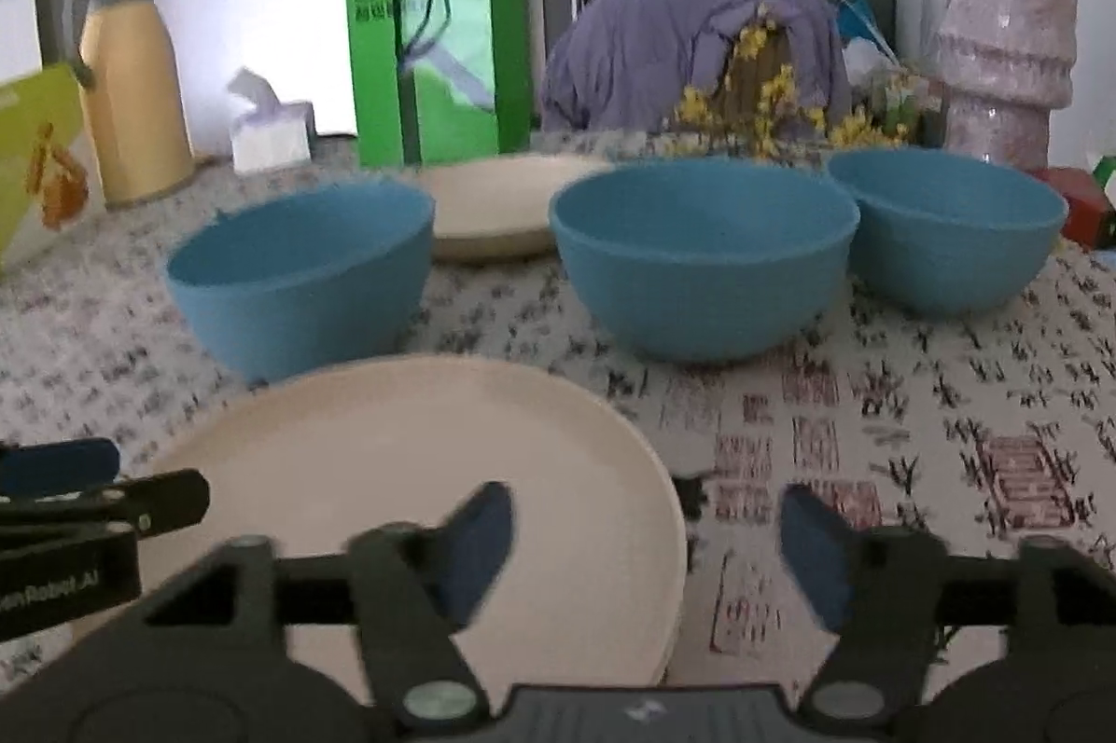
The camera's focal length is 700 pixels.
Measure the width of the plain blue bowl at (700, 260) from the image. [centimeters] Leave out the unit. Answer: 12.7
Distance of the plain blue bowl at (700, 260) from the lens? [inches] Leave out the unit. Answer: 10.7
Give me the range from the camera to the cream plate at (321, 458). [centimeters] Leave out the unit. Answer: 23.1
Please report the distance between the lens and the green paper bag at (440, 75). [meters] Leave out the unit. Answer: 0.666
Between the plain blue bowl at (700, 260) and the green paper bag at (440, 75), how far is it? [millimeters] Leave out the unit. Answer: 519
